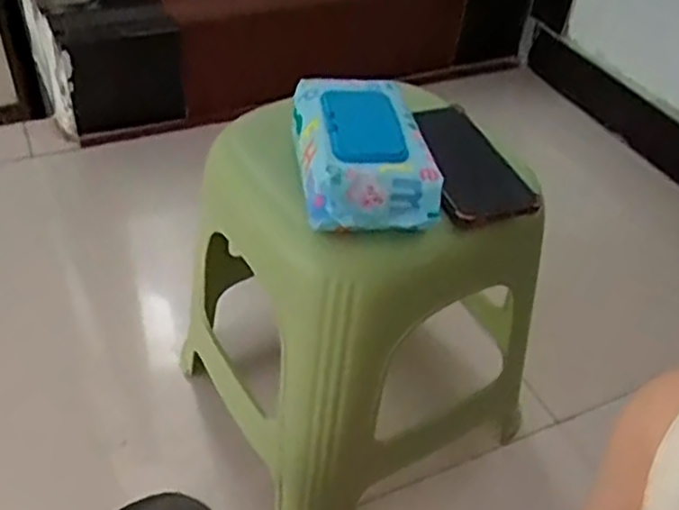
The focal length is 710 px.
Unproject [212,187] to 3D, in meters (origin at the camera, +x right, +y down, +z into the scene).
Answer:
(-0.117, -0.062, 0.658)

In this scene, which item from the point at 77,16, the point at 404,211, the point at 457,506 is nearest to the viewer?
the point at 404,211

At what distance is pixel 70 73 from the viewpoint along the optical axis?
45.01 inches

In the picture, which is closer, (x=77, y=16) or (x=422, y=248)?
(x=422, y=248)

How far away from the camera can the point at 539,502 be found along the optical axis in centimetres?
79.8

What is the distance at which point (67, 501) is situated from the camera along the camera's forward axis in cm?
79.8

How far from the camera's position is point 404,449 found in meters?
0.718

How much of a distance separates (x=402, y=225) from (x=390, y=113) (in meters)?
0.105

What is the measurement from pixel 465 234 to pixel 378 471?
0.903 feet

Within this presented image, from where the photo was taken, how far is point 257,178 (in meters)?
0.652

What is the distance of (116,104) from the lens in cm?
118.6

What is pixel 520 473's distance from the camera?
0.803 metres

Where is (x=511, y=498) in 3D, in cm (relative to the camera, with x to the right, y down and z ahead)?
(18.8, 26.7, 78.1)

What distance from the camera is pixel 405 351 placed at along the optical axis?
0.926 metres

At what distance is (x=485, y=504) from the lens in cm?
76.5

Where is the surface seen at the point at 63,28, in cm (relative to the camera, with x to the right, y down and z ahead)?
(-43.3, -35.5, 111.9)

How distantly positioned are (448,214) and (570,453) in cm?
44.1

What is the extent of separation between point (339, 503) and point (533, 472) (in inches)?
9.32

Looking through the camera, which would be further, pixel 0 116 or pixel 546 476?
pixel 0 116

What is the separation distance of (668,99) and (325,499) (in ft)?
2.888

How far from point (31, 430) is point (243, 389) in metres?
0.282

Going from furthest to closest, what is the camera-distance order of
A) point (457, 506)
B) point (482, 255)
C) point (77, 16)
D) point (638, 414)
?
1. point (77, 16)
2. point (457, 506)
3. point (482, 255)
4. point (638, 414)

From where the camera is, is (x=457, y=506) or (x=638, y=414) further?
(x=457, y=506)
